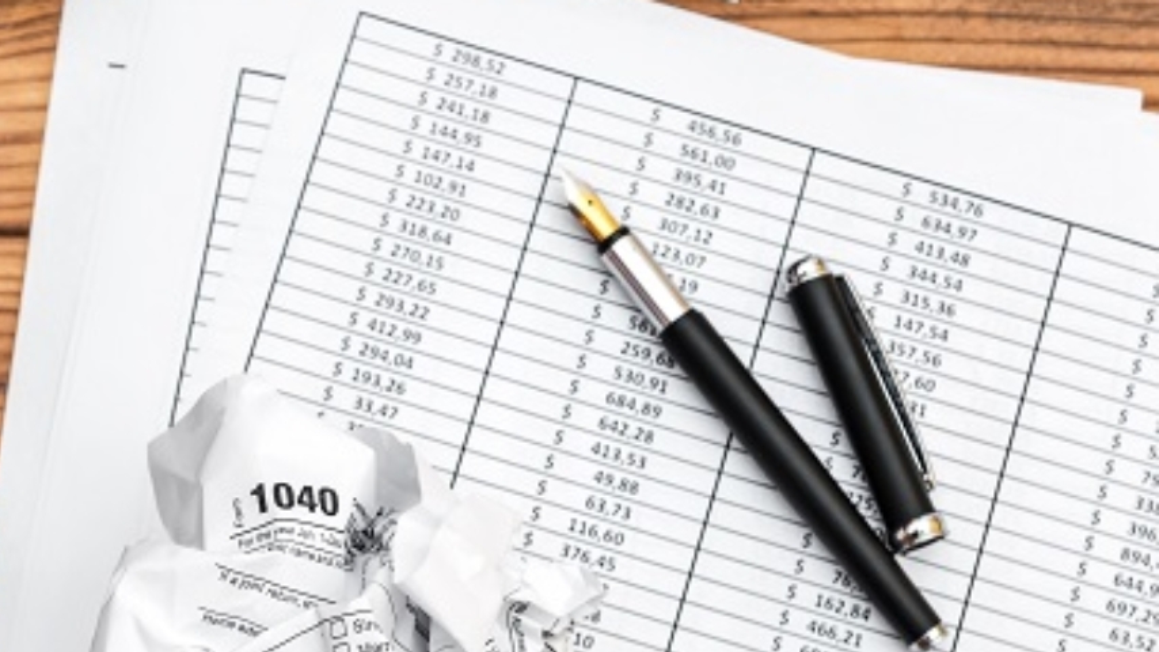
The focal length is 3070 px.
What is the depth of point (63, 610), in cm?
62.5
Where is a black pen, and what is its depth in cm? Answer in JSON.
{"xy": [755, 421], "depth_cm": 61.8}
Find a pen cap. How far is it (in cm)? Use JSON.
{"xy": [865, 404], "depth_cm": 61.9}
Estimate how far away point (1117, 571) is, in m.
0.622
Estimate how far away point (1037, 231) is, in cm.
63.1
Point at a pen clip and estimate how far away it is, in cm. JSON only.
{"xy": [888, 382], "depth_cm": 62.3}
